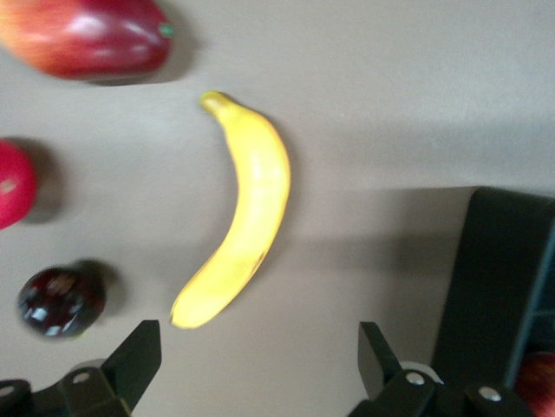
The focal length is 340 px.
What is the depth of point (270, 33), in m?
0.25
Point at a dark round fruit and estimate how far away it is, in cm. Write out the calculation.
Position in the image: (56, 300)
Endpoints: (61, 268), (61, 337)
Size in pixels = 337 - 268 = 69 px
True size ~ 5.4 cm
Depth = focal length * true size / size in pixels = 340 * 5.4 / 69 = 26.6 cm
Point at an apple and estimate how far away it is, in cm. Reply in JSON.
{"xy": [538, 382], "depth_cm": 24.7}
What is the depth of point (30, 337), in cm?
32.8
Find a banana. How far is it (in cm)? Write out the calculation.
Position in the image: (243, 217)
Endpoints: (222, 309), (249, 109)
Size in pixels = sqrt((249 - 222)**2 + (309 - 109)**2) = 202 px
True size ~ 15.7 cm
Depth = focal length * true size / size in pixels = 340 * 15.7 / 202 = 26.4 cm
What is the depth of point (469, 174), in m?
0.26
